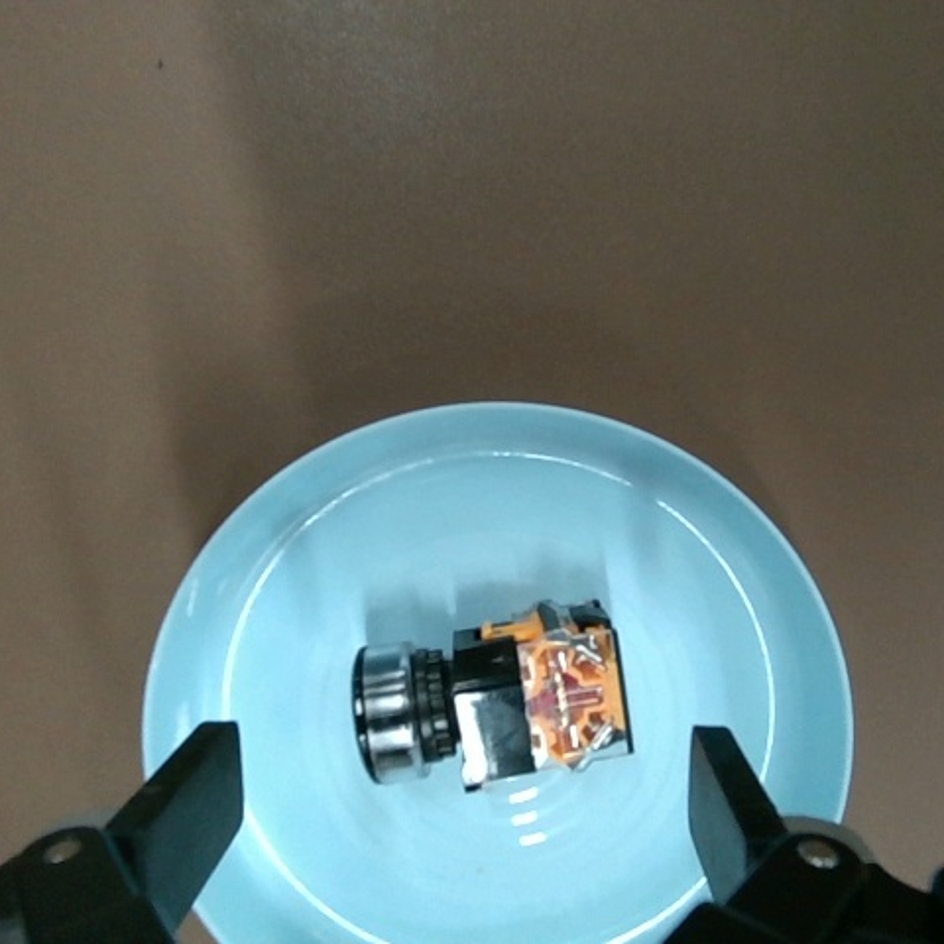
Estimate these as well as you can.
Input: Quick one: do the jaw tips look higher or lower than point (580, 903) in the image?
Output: higher
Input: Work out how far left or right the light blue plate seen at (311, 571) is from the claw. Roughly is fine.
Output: 4 centimeters to the left
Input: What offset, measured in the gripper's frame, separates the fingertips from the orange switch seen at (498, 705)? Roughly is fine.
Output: 1 centimeter to the right; 1 centimeter up; 2 centimeters forward
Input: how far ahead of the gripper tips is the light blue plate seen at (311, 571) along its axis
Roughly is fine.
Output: 4 centimeters
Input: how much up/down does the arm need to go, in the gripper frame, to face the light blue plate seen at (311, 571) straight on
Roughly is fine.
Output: 3 centimeters up
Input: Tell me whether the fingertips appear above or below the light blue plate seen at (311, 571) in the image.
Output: below
